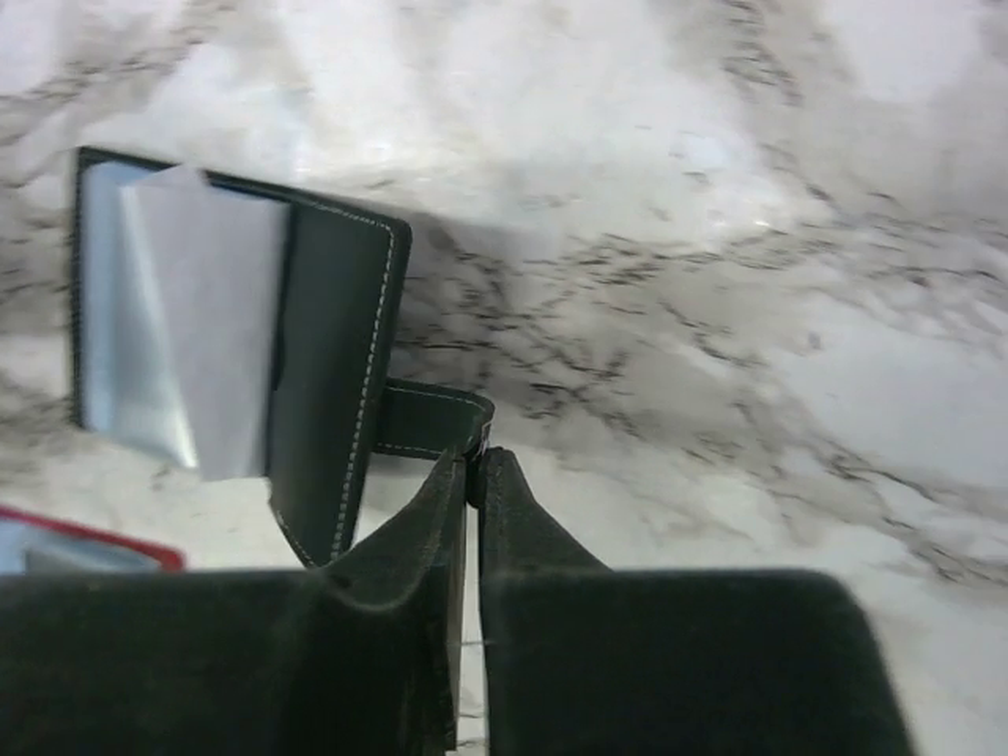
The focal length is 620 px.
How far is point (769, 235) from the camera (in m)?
0.173
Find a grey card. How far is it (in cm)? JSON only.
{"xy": [208, 244], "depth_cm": 19.5}
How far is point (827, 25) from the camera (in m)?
0.158
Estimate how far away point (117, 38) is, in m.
0.202
